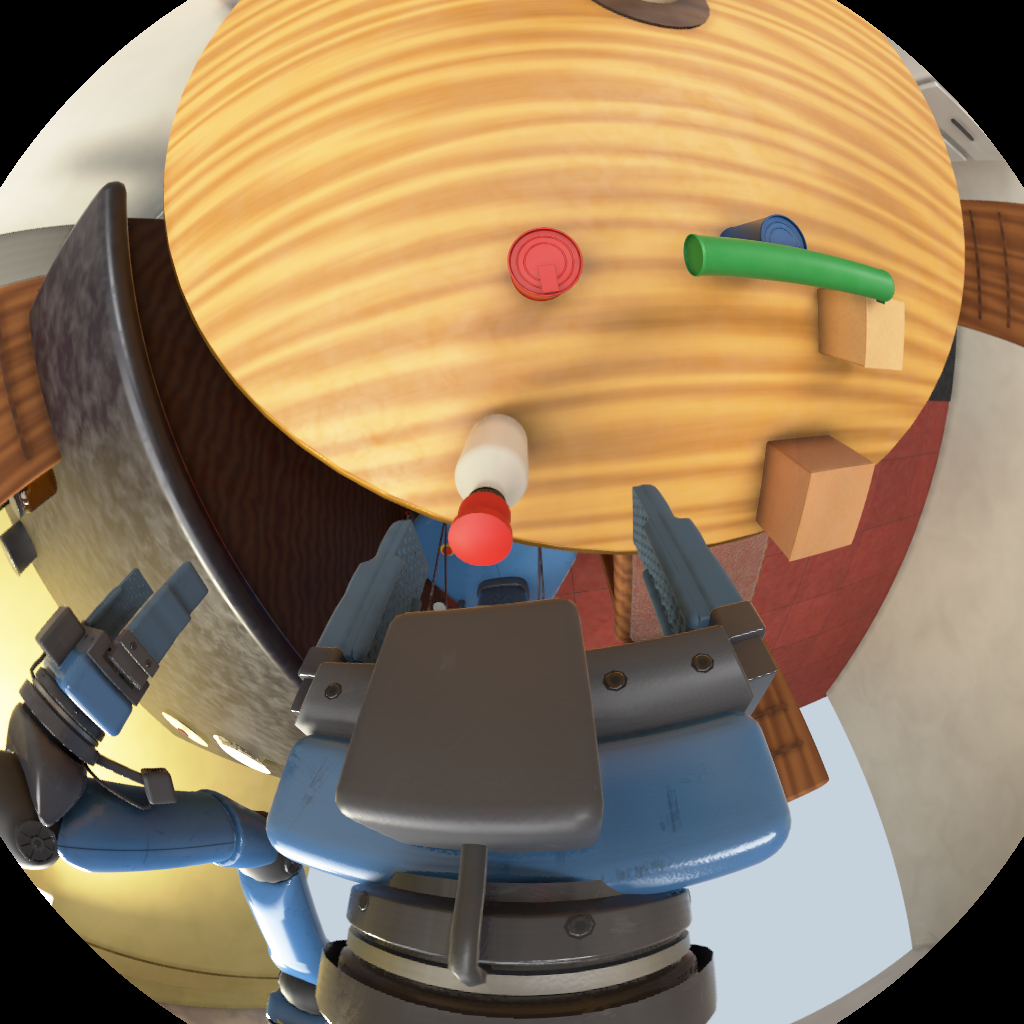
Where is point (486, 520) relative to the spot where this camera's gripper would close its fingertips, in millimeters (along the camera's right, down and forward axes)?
(-22, -2, 78)

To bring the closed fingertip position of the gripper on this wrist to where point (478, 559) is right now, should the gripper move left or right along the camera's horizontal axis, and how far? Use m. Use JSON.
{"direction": "left", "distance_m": 0.028}

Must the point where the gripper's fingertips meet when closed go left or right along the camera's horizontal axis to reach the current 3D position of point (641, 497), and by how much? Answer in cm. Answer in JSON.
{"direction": "right", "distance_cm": 4.5}

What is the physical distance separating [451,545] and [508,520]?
4.6 cm

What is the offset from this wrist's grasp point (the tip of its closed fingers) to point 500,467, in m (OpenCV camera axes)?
(-0.015, -0.045, 0.146)

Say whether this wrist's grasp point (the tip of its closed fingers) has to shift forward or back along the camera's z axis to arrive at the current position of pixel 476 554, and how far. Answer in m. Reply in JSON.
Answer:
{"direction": "forward", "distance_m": 0.089}

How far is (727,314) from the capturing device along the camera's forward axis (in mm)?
328

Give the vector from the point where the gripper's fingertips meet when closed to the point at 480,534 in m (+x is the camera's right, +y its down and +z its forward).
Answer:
(-0.026, 0.007, 0.081)

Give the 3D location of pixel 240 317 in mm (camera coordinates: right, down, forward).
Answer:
(-352, -252, 334)

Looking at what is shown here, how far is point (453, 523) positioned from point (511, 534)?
39 mm

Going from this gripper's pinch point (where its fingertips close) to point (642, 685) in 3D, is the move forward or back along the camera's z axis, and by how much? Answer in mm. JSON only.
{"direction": "back", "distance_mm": 98}

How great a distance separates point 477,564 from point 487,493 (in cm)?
5.2

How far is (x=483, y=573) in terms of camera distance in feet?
3.979

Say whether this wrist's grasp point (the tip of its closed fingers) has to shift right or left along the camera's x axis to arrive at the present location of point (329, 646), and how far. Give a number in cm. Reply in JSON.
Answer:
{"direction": "left", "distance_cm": 5.9}

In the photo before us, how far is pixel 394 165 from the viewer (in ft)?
0.834

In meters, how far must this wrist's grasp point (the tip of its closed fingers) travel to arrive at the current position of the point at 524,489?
0.172

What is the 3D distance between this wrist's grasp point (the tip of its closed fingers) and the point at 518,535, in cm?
33.1

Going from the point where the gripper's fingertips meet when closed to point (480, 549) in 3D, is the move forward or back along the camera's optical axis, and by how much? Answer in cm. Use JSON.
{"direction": "forward", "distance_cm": 8.7}

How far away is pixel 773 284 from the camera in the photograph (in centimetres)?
30.0

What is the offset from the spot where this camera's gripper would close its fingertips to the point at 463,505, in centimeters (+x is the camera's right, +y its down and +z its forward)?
(-4.0, -1.3, 10.5)
